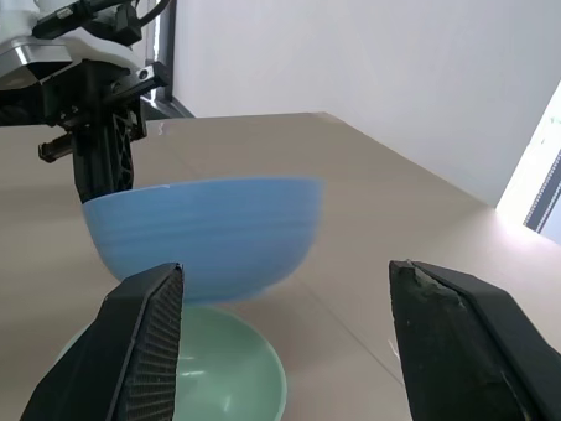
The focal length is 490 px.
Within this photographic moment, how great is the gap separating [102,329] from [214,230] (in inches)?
6.08

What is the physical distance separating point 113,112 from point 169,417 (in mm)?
280

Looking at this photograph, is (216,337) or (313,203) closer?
(313,203)

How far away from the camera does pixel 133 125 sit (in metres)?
0.344

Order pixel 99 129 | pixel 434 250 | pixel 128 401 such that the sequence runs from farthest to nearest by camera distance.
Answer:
pixel 434 250 → pixel 99 129 → pixel 128 401

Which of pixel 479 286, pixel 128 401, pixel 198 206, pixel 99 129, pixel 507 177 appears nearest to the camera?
pixel 128 401

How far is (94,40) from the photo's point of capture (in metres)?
0.292

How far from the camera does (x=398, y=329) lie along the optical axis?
3.94 inches

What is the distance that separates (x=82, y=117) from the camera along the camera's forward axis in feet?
1.024

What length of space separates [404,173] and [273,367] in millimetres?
566

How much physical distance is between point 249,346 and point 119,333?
10.59 inches

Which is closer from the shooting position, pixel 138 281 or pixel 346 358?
pixel 138 281

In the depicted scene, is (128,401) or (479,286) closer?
(128,401)

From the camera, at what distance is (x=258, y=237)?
0.761ft

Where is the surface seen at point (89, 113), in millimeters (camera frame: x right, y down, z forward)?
(-125, -64, 312)

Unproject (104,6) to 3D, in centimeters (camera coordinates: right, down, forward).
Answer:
(-10.2, -11.8, 27.7)

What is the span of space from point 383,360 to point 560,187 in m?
0.551

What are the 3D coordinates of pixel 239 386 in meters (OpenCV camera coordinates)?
(-0.028, 0.120, 0.325)

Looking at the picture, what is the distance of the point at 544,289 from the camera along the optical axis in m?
0.582

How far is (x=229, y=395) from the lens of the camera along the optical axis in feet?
1.066

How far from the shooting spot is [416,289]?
3.52 inches

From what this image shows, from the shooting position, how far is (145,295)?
76 millimetres

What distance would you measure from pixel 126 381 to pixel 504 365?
49 mm
